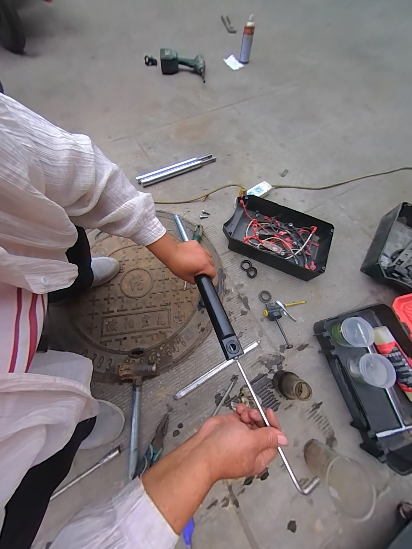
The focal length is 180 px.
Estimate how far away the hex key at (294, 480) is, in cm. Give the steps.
Endpoints: (236, 362), (318, 484)
True span ~ 23.3 cm
Span in pixels = sqrt((318 - 236)**2 + (484 - 362)**2) = 147 px
Depth = focal length * true span / span in pixels = 180 * 23.3 / 147 = 28.5 cm
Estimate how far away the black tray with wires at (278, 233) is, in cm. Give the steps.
Endpoints: (224, 223), (326, 263)
True span ~ 40.0 cm
Span in pixels = sqrt((326 - 224)**2 + (263 - 223)**2) = 110 px
Depth = focal length * true span / span in pixels = 180 * 40.0 / 110 = 65.5 cm
